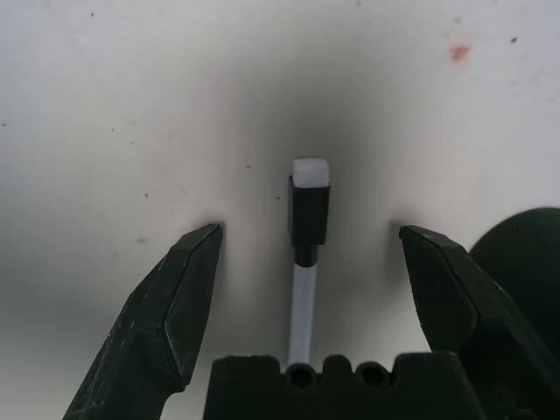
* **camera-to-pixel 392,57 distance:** 103 mm
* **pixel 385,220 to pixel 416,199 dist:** 14 mm
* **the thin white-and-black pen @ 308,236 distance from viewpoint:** 118 mm
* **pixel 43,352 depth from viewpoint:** 140 mm
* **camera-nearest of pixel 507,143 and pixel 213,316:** pixel 507,143
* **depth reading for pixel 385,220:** 132 mm
